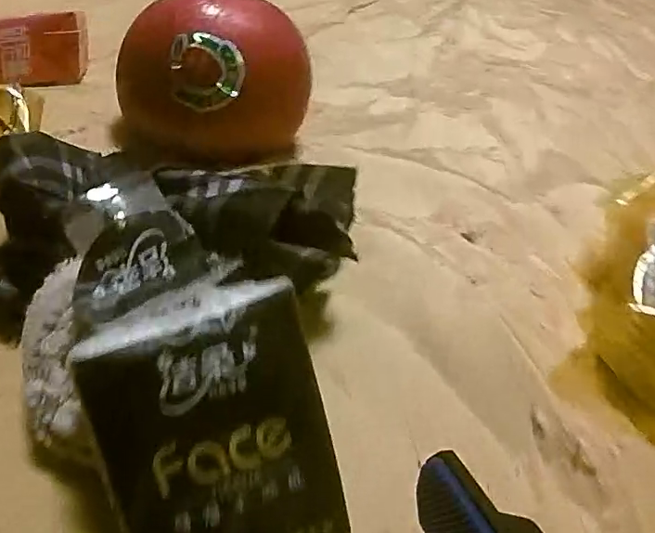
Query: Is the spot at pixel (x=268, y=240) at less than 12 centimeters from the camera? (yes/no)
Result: no
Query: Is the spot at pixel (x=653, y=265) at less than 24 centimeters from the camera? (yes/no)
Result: yes
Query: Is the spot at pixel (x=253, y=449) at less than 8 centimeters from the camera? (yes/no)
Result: no
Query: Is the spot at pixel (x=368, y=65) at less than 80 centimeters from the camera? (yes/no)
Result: yes
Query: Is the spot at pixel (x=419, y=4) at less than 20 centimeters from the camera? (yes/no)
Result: no
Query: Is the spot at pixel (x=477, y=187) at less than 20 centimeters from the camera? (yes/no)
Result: no
